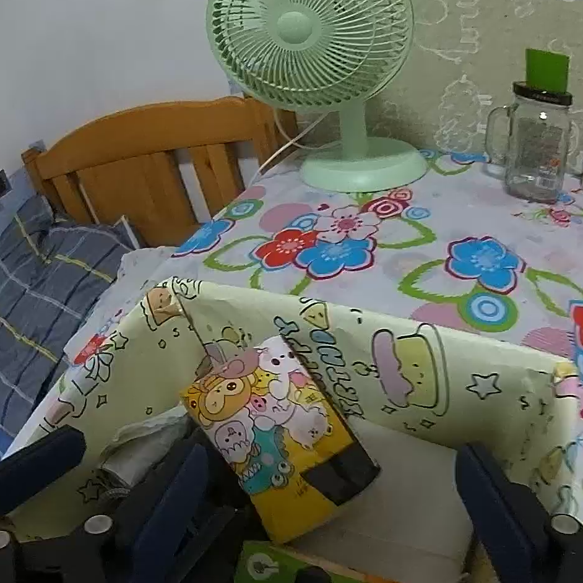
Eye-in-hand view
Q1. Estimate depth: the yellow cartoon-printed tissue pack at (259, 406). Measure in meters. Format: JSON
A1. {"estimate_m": 0.141}

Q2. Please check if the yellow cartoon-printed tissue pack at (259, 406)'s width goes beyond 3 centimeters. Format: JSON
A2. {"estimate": true}

